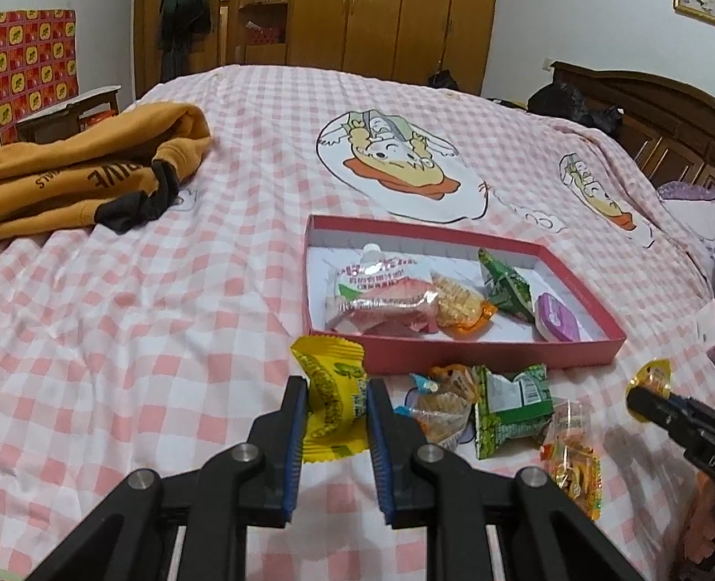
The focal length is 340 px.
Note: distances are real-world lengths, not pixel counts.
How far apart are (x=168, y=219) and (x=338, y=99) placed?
459 millimetres

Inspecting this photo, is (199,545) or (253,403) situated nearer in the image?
(199,545)

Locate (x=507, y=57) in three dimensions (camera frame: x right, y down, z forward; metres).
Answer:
(1.229, -1.847, 2.067)

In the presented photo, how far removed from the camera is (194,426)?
0.510 feet

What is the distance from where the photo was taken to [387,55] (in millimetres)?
2219

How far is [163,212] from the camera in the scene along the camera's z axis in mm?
352

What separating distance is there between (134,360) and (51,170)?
34.4 cm

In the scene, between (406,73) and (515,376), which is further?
(406,73)

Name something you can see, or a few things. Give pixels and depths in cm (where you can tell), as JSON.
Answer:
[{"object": "orange-yellow sachet", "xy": [574, 460], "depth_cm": 16.4}, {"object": "pink spouted pouch", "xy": [373, 298], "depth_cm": 21.2}, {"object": "green packet", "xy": [510, 410], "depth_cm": 18.1}, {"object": "clear cracker pack", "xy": [443, 410]}, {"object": "orange-ended cracker pack", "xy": [457, 306], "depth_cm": 25.4}, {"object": "red box", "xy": [485, 357], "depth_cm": 20.9}]

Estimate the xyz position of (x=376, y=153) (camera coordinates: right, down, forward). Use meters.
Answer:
(0.034, -0.230, 0.544)

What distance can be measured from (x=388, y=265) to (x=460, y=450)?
0.435ft

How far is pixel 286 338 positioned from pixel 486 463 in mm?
147

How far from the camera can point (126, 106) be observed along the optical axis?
7.477 ft

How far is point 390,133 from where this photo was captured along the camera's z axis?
582mm

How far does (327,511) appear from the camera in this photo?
14.5 cm

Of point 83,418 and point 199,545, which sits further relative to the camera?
point 83,418

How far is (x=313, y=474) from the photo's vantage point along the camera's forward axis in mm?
157

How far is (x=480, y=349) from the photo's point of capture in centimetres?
20.4
